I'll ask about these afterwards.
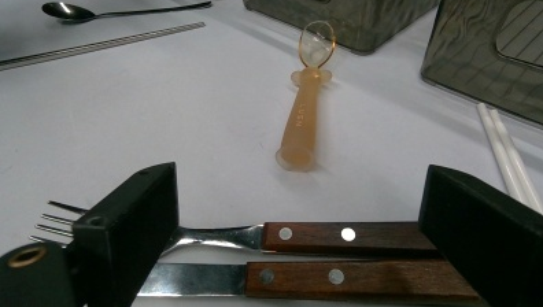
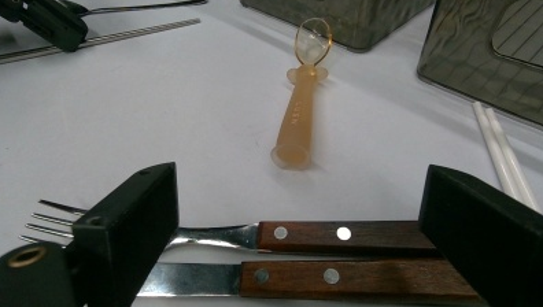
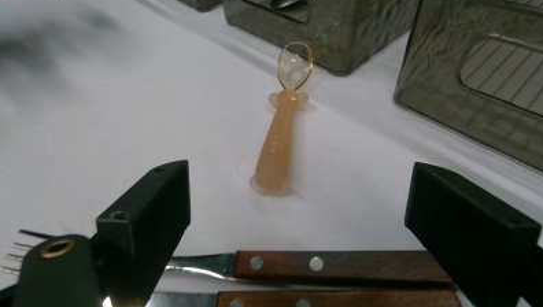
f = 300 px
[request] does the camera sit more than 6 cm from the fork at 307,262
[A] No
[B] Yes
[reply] B
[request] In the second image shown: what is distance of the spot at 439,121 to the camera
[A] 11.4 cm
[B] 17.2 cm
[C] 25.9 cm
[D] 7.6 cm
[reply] B
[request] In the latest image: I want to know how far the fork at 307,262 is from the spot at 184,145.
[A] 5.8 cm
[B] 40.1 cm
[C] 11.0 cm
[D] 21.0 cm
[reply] C
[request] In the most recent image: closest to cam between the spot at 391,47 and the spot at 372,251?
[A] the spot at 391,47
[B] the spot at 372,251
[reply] B
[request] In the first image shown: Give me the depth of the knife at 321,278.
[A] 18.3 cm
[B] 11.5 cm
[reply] B
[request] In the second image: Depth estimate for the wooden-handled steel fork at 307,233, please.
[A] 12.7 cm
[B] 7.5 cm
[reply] A
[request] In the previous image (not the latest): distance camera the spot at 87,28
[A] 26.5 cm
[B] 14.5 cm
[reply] A
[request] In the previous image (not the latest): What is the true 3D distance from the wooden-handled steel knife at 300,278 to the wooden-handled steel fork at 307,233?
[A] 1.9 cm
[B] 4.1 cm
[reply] A
